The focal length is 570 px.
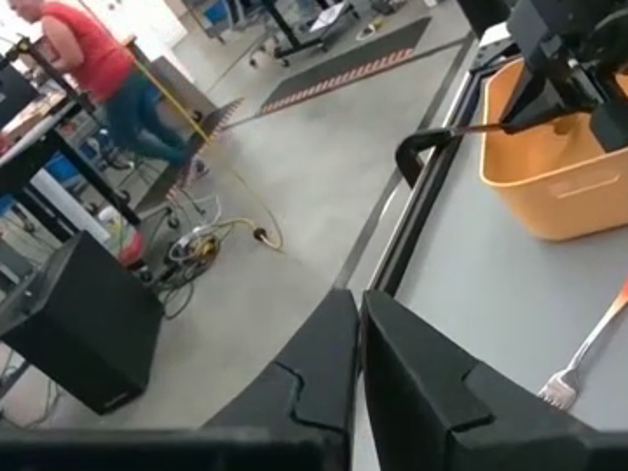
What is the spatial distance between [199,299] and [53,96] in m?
1.561

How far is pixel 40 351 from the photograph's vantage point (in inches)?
87.42

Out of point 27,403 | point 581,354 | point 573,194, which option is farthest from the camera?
point 27,403

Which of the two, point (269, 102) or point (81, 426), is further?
point (269, 102)

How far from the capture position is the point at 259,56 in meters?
5.349

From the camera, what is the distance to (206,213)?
11.460ft

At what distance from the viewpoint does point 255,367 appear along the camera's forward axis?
6.830 feet

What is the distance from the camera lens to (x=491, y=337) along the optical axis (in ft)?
1.426

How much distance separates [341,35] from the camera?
4701 mm

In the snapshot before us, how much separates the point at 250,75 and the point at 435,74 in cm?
268.6

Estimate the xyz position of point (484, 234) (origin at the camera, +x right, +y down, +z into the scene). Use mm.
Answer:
(157, -1, 524)

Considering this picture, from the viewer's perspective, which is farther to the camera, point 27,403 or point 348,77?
point 348,77

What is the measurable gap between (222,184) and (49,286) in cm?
161.3

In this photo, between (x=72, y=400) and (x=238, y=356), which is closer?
(x=238, y=356)

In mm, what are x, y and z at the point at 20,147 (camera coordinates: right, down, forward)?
(-1536, -461, 2901)

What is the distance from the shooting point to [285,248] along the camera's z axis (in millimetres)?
2609

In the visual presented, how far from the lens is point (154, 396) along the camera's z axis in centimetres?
232.2

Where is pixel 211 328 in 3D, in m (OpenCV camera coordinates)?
(-0.442, 0.401, 2.454)

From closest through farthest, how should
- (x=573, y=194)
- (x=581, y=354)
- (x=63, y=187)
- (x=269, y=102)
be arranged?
(x=581, y=354)
(x=573, y=194)
(x=63, y=187)
(x=269, y=102)

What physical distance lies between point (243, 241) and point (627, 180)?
2.585 m

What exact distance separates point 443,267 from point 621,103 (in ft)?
0.667

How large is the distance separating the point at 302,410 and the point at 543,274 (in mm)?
428

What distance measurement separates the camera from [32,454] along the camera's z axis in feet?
0.114
